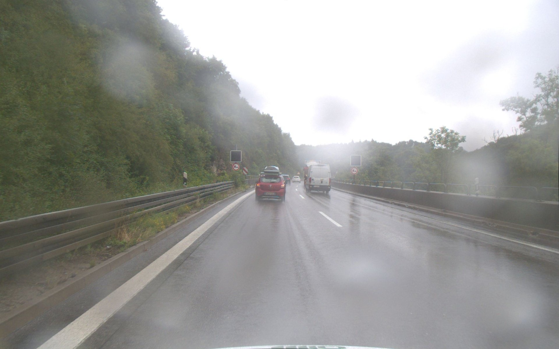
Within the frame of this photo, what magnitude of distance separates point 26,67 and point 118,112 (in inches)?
114

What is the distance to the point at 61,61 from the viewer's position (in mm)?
13328

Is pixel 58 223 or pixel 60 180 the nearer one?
pixel 58 223

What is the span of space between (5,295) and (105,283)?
1429 mm

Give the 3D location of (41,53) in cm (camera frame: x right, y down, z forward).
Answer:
(-681, -316, 1320)

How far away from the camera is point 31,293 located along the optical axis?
18.4ft

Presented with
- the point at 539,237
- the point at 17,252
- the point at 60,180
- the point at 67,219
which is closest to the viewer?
the point at 17,252

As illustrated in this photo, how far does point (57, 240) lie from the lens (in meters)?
6.72

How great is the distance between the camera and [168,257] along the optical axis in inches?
340

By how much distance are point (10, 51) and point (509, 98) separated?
109ft

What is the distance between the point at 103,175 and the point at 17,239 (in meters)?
9.18

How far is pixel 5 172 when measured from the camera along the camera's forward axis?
28.6 feet

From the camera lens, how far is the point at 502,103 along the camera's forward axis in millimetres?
35736

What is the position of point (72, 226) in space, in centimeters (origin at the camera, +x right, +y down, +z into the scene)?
(-335, 83, 745)

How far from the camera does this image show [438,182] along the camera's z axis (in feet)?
135

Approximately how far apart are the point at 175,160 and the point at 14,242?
85.2 feet

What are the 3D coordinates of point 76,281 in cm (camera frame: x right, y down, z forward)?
(-270, 136, 612)

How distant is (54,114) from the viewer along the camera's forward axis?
10947 mm

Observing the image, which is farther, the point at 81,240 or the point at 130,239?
the point at 130,239

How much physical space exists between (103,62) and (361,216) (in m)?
33.6

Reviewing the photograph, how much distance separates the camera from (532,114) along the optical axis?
34.3m

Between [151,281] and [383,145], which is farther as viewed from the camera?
[383,145]

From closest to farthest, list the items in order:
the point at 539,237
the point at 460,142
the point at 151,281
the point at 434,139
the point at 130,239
the point at 151,281 < the point at 130,239 < the point at 539,237 < the point at 460,142 < the point at 434,139
